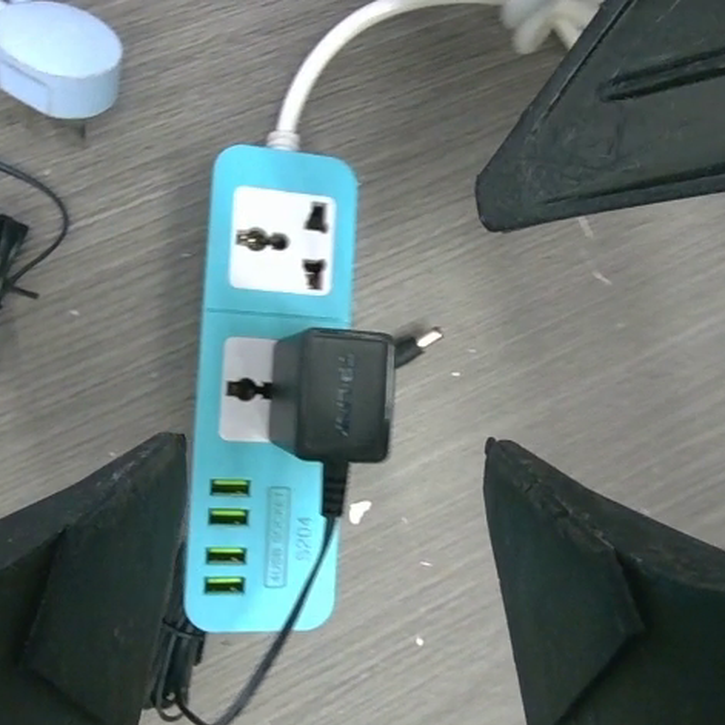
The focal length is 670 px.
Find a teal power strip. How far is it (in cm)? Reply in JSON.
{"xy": [283, 207], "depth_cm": 22.1}
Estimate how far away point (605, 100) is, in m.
0.138
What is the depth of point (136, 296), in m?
0.243
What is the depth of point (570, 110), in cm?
14.1
